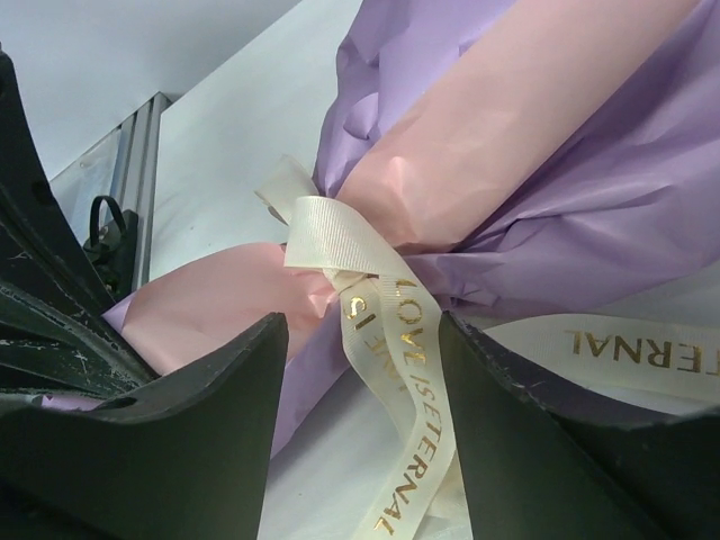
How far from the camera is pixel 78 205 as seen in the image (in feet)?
1.71

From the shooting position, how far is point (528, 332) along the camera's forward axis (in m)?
0.18

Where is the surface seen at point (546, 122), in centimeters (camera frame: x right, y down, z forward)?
(5.1, -4.3, 12.4)

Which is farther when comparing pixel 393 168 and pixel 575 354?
pixel 575 354

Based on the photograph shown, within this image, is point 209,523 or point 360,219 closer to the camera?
point 209,523

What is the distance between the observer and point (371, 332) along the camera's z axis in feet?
0.52

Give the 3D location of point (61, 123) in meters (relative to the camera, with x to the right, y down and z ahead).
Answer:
(-0.388, -0.191, 0.555)

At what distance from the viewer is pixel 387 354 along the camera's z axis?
0.16 metres

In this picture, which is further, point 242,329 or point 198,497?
point 242,329

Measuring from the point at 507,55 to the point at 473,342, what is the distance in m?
0.08

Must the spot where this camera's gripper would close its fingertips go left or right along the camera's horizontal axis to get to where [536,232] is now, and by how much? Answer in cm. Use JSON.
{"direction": "right", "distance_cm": 6.1}

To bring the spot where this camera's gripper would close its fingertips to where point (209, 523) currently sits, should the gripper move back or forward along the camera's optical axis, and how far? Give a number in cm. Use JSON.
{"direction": "back", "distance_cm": 6.9}

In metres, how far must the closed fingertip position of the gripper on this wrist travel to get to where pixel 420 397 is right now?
0.04

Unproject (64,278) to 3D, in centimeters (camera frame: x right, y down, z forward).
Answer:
(-10.2, 0.2, 14.8)

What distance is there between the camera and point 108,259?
38.1 centimetres

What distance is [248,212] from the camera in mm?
335

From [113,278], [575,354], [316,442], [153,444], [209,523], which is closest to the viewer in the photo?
[153,444]

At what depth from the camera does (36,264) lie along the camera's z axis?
139 millimetres

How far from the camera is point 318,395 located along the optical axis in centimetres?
18.8

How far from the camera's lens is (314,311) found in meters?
0.19

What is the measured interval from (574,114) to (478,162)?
1.15 inches

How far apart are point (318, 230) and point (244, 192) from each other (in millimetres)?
211

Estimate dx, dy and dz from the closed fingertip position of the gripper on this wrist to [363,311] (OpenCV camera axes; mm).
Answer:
(1, -3, 7)

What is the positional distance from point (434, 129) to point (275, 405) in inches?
3.83

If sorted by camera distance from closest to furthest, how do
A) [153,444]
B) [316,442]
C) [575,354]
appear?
1. [153,444]
2. [575,354]
3. [316,442]

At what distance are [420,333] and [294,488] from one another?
11.3cm

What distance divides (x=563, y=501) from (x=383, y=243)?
106 mm
